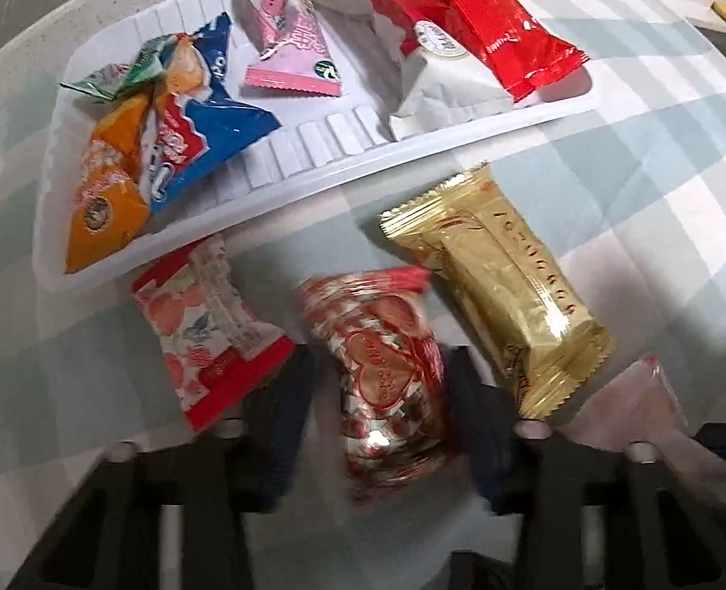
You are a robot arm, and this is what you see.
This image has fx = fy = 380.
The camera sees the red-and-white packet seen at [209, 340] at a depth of 0.136 metres.
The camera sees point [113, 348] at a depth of 0.137 metres.
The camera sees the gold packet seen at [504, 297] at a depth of 0.125 metres.
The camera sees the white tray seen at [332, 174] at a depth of 0.136 metres.
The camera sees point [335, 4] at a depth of 0.199 metres.
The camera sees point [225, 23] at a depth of 0.181 metres.
